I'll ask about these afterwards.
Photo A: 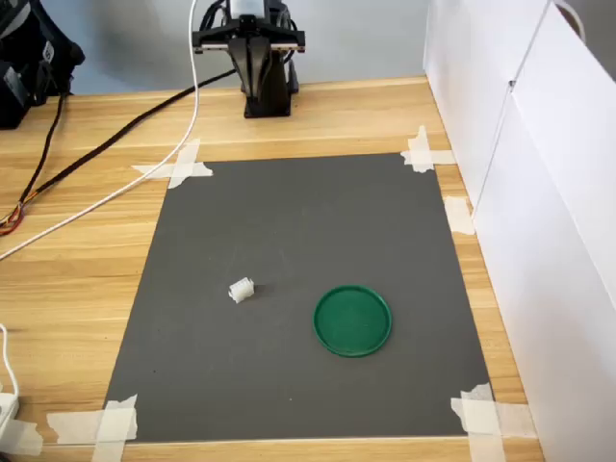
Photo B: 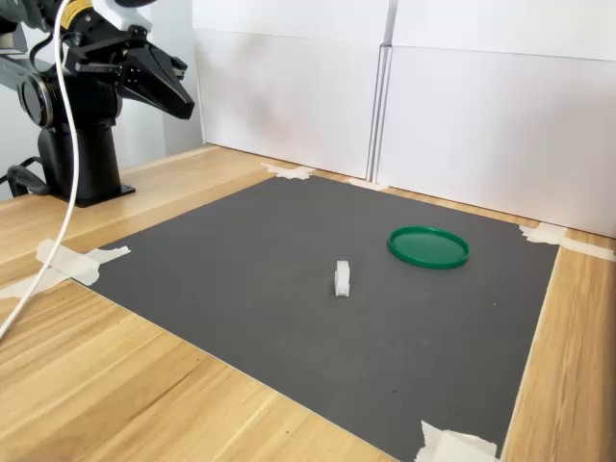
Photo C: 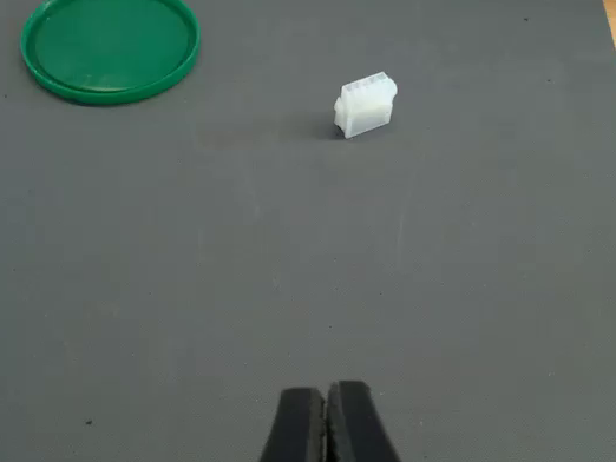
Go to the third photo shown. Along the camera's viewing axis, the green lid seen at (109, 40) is 36.5 cm out.
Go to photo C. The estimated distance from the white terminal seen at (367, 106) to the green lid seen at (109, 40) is 13.8 cm.
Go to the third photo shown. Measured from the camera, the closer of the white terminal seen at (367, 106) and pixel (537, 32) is the white terminal seen at (367, 106).
